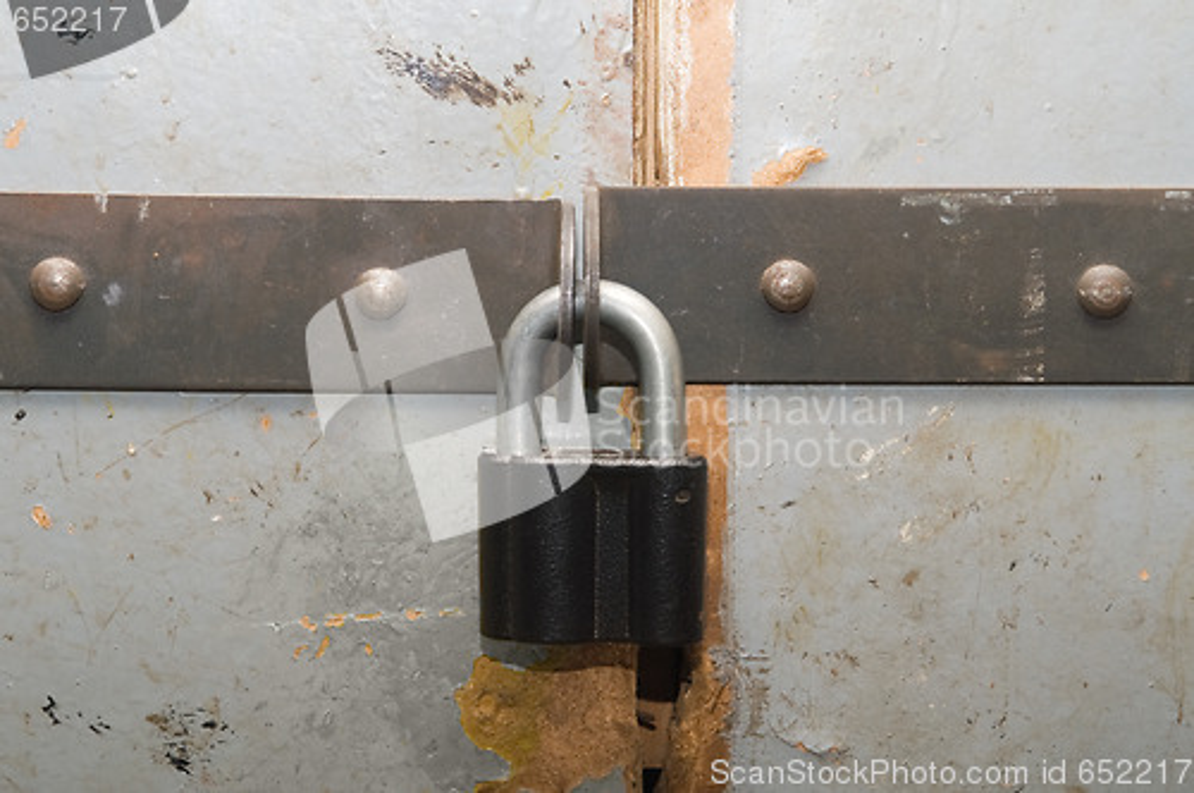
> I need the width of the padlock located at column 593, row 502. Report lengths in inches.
2.3 in
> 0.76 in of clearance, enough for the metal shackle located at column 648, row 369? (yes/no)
no
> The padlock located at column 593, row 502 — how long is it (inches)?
3.7 in
